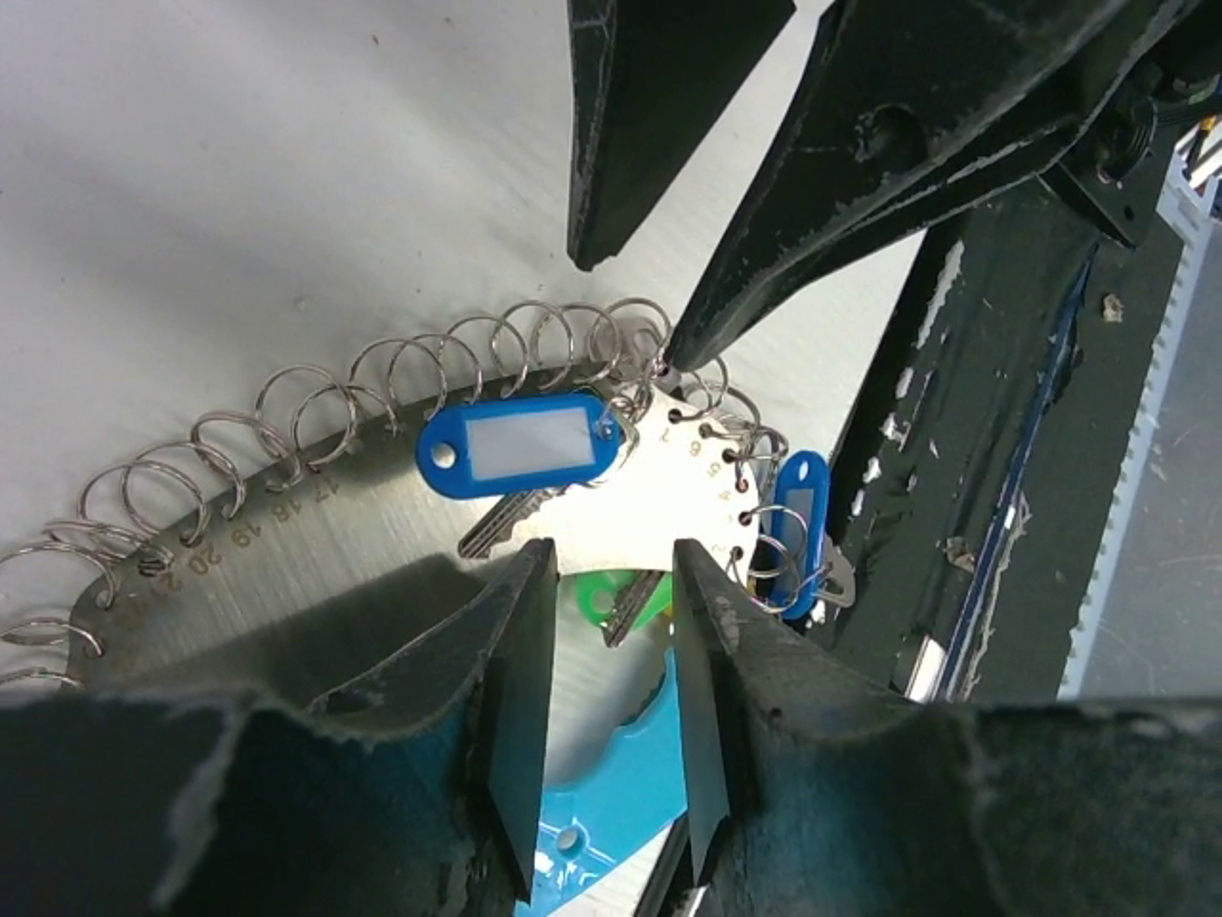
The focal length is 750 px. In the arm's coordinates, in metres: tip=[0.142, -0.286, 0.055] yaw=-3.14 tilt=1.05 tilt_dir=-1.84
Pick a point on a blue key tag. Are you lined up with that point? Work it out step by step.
Blue key tag: pixel (548, 440)
Where the gripper would land if lowered straight down: (538, 550)
Offset right in the picture ≈ -0.001 m
Offset up in the picture ≈ 0.027 m
Picture right, in the arm's axes = (cos(yaw), sin(yaw)) = (cos(-3.14), sin(-3.14)) = (-1.000, -0.002)
Picture up, in the arm's axes = (-sin(yaw), cos(yaw)) = (0.002, -1.000)
Move = offset right × picture right + offset up × picture up = -0.001 × (-1.000, -0.002) + 0.027 × (0.002, -1.000) = (0.001, -0.027) m
New position = tip + move = (0.142, -0.286) + (0.001, -0.027) = (0.143, -0.313) m
Length of the move = √(0.001² + (-0.027)²) = 0.027 m
Lined up (within 0.02 m)? 0.027 ≥ 0.02, so no
